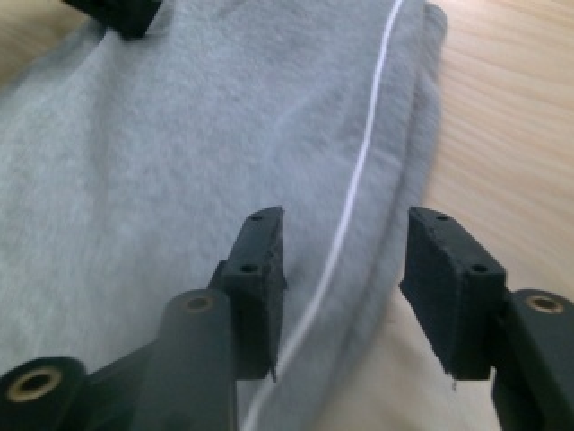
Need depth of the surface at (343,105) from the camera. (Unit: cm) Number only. 18.1
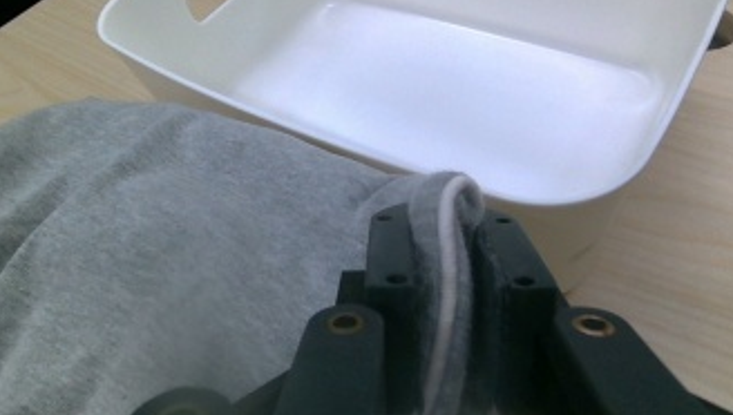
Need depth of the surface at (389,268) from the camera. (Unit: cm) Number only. 8.2
